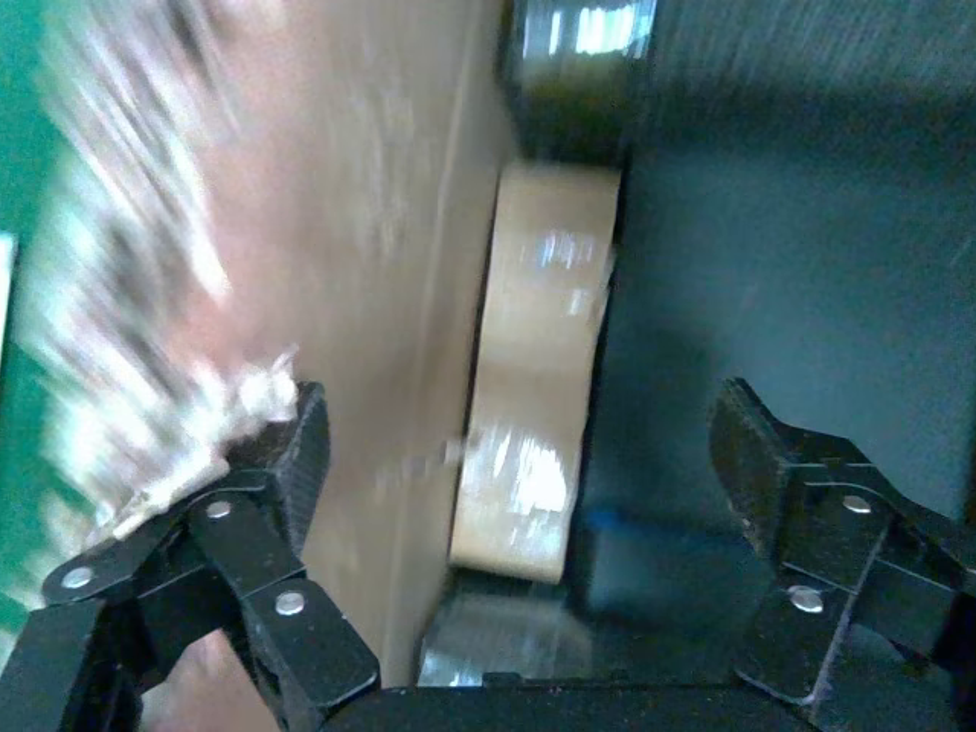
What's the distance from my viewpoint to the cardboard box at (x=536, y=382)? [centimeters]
30 cm from the camera.
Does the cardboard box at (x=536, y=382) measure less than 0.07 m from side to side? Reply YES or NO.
YES
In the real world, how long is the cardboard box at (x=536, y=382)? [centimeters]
Best guess, 19 cm.
